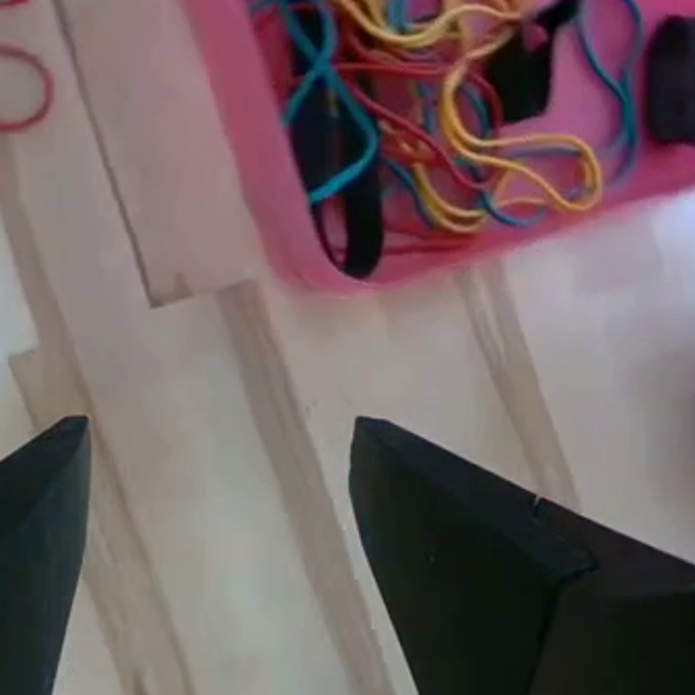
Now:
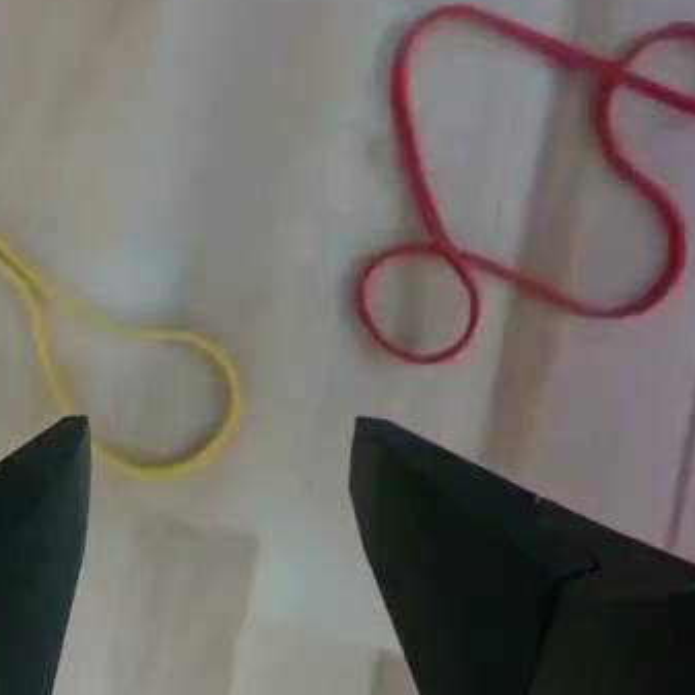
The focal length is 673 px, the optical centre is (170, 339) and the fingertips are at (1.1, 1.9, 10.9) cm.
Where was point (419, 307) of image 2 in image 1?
out of view
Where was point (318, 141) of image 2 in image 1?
out of view
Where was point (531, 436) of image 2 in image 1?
[27, 211]
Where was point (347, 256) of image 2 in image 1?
out of view
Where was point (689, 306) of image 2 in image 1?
[69, 100]
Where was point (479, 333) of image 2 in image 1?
out of view
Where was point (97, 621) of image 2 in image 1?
out of view
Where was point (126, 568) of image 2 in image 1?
out of view
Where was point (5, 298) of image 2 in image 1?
out of view
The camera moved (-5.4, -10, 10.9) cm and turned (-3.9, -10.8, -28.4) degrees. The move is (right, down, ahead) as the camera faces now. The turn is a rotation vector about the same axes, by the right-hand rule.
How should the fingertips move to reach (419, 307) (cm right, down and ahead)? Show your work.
Same point in image 1: out of view, so can't triangulate
Depth ≈ 15.0 cm
Right of the camera = (x - centre x) × depth / focal length = (419 - 170) × 15.0 / 673 = 5.5 cm
Down from the camera = (y - centre y) × depth / focal length = (307 - 339) × 15.0 / 673 = -0.7 cm
Offset = (right, down, depth) - fingertips = (5.5, -0.7, 15.0) - (1.1, 1.9, 10.9) = (4.4, -2.6, 4.1) cm
Between the fingers? no
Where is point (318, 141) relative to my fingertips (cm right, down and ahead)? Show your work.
Same point in image 1: out of view, so can't triangulate
Depth ≈ 15.1 cm
Right of the camera = (x - centre x) × depth / focal length = (318 - 170) × 15.1 / 673 = 3.3 cm
Down from the camera = (y - centre y) × depth / focal length = (141 - 339) × 15.1 / 673 = -4.4 cm
Offset = (right, down, depth) - fingertips = (3.3, -4.4, 15.1) - (1.1, 1.9, 10.9) = (2.2, -6.3, 4.2) cm
Between the fingers? no
